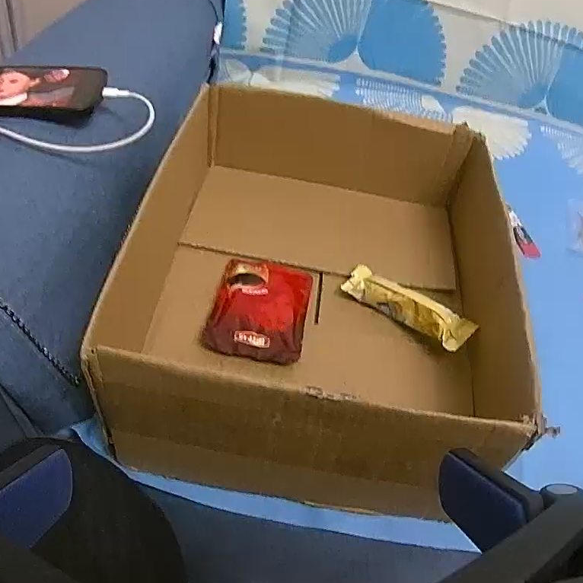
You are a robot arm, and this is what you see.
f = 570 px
By my estimate, the gold bar is 472 millimeters from the camera.
Of the cardboard box and the red pouch, the camera is closer to the cardboard box.
The width of the red pouch is 79 millimeters.
